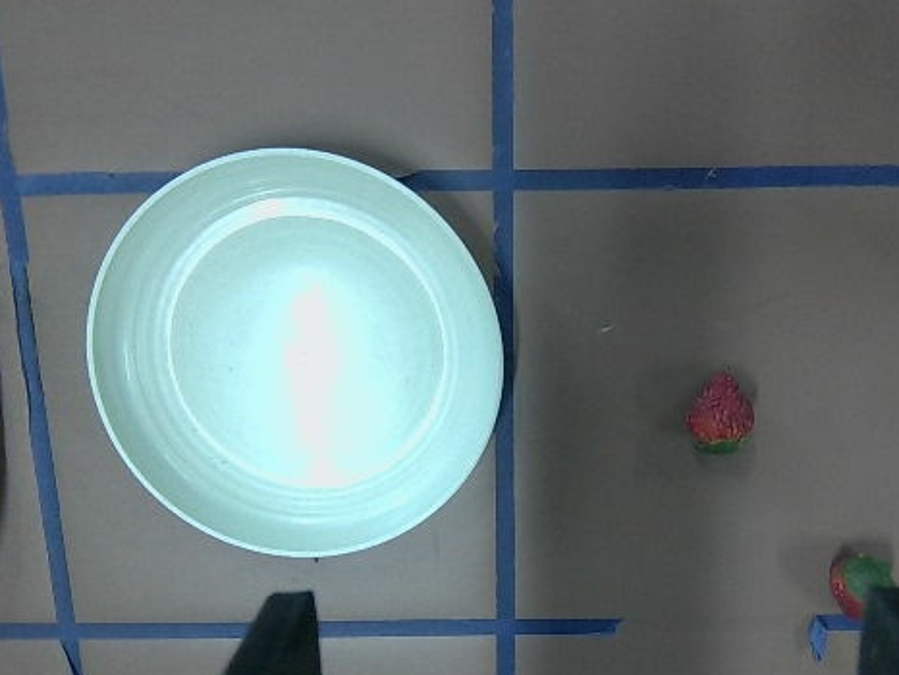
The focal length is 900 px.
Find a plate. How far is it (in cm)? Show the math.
Location: (296, 346)
Opposite edges: (87, 352), (502, 352)
Span in pixels = 502 - 87 = 415 px
Real span ≈ 19.7 cm
Depth = focal length × real span / span in pixels = 900 × 19.7 / 415 = 42.7 cm
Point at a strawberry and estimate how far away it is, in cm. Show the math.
Location: (720, 419)
Opposite edges: (697, 448), (741, 392)
Span in pixels = √((741 - 697)² + (448 - 392)²) = 71 px
Real span ≈ 3.5 cm
Depth = focal length × real span / span in pixels = 900 × 3.5 / 71 = 44.4 cm
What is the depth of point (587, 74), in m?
0.422
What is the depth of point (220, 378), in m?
0.449
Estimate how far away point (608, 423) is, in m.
0.464
